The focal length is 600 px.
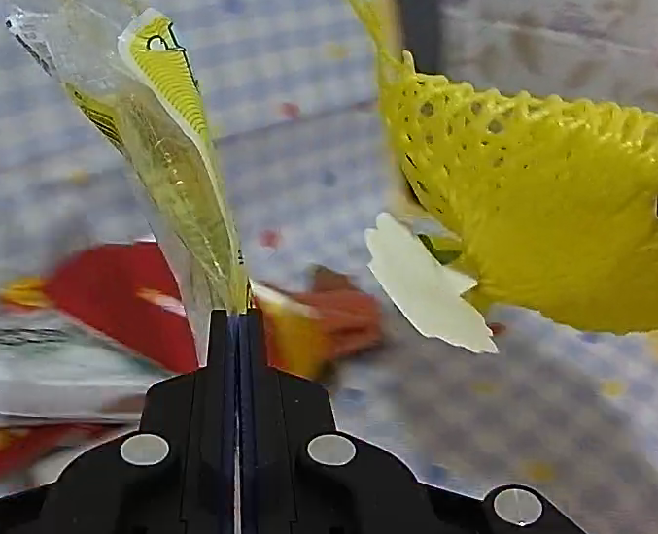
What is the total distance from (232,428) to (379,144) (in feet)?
1.599

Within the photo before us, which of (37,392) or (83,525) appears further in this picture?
(37,392)

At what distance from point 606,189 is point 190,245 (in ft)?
0.444

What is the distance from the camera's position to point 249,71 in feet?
1.443

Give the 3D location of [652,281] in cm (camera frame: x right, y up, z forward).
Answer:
(11.6, -0.9, 19.3)

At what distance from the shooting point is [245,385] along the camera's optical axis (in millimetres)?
100

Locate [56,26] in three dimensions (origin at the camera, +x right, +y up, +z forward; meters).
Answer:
(-0.065, 0.058, 0.126)

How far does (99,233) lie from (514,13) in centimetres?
55.4

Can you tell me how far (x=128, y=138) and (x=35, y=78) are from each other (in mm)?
267

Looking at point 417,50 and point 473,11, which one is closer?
point 417,50

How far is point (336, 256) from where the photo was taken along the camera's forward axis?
0.525 m

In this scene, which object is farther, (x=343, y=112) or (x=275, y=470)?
(x=343, y=112)

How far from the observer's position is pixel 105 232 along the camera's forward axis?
0.408 m

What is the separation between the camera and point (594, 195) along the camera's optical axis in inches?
7.30

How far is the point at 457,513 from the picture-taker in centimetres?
7.7

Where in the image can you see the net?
(569,218)

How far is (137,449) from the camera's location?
0.077 meters

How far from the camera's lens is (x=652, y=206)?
178mm
